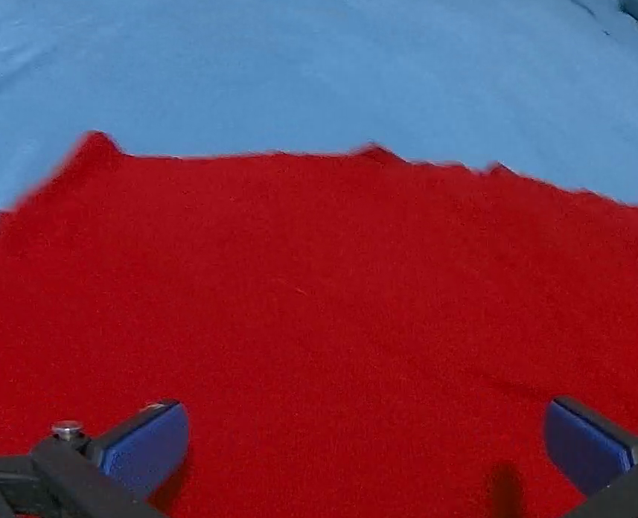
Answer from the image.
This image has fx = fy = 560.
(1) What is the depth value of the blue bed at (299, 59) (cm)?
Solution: Depth: 42.9 cm.
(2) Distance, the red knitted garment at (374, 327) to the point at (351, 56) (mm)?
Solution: The distance is about 313 mm.
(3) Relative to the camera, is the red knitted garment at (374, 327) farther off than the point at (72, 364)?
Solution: yes
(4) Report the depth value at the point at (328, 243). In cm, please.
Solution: Close to 25.4 cm.
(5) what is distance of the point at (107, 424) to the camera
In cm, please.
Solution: It's roughly 16.8 cm from the lens.
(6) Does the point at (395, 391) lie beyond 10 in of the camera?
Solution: no
